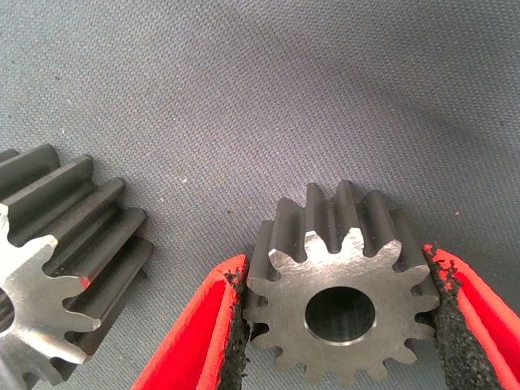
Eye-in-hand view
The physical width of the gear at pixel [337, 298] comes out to 4 cm.
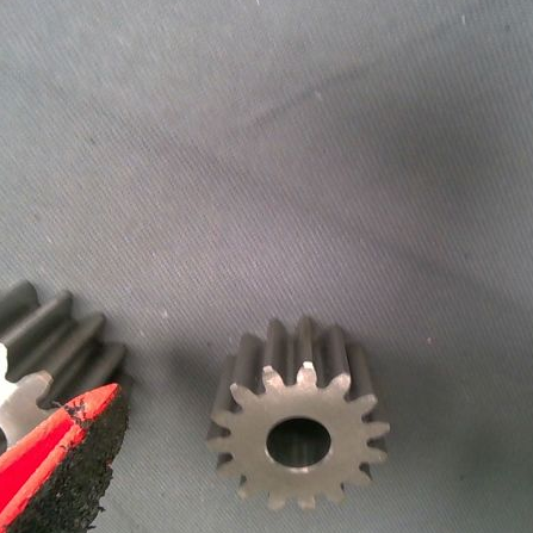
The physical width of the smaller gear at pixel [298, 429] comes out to 4 cm.
